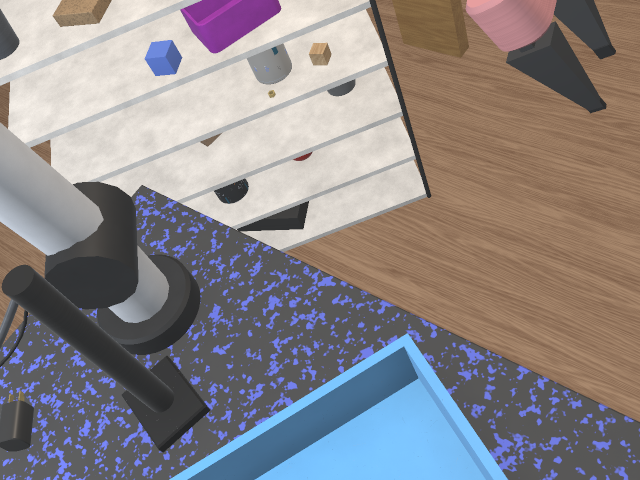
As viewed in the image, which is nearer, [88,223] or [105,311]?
[88,223]

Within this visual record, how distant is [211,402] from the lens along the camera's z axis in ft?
2.554

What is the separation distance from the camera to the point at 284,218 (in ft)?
5.510

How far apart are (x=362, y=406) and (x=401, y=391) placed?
0.042 m

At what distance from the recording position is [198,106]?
142.5 centimetres

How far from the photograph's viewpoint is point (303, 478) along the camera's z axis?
2.297 feet

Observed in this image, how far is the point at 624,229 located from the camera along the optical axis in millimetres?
1481

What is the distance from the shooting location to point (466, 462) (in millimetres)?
664

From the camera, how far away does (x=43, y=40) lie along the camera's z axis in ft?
3.970

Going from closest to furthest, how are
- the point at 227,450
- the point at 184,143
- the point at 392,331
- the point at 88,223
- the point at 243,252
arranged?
1. the point at 227,450
2. the point at 88,223
3. the point at 392,331
4. the point at 243,252
5. the point at 184,143

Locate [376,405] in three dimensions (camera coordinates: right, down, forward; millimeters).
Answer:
(55, 161, 720)

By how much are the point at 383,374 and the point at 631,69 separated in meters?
1.315

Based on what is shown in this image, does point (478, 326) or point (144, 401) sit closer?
point (144, 401)

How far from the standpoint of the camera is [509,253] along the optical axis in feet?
5.009

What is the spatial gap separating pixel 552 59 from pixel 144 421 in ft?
1.744

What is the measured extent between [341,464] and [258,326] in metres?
0.187

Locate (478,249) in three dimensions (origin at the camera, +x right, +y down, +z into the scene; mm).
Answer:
(333, 20, 1554)
